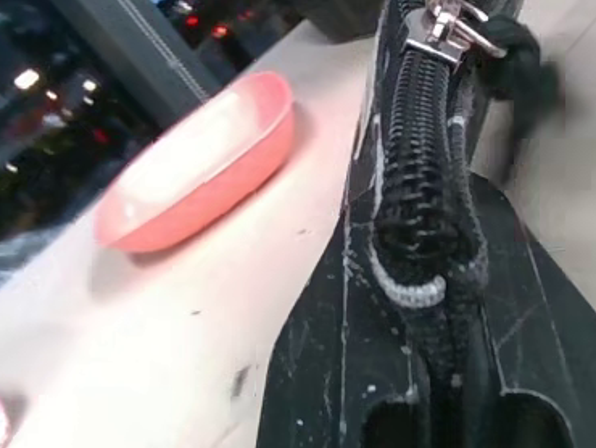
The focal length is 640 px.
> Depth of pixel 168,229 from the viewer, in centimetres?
36.9
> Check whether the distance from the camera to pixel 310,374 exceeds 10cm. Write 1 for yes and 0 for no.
0
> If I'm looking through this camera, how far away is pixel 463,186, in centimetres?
7.2
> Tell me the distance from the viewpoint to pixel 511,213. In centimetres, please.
7.7
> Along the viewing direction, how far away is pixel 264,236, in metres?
0.344
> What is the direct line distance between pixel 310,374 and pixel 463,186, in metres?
0.027
